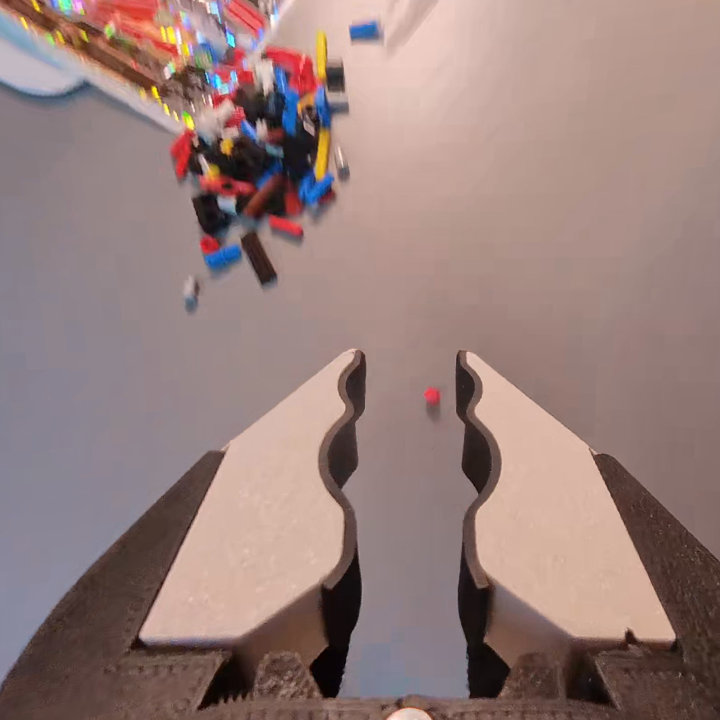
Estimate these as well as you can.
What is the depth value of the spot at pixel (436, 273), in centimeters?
Around 22.3 centimeters
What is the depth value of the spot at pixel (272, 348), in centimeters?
Around 22.9 centimeters
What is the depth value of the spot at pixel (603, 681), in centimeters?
Around 5.3 centimeters
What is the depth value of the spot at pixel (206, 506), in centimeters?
Around 8.4 centimeters
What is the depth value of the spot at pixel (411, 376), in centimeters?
Around 21.6 centimeters
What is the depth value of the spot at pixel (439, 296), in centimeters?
Around 22.1 centimeters
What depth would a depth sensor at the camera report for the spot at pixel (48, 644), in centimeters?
Around 6.4 centimeters
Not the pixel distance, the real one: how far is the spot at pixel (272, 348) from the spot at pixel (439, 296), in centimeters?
Around 7.9 centimeters
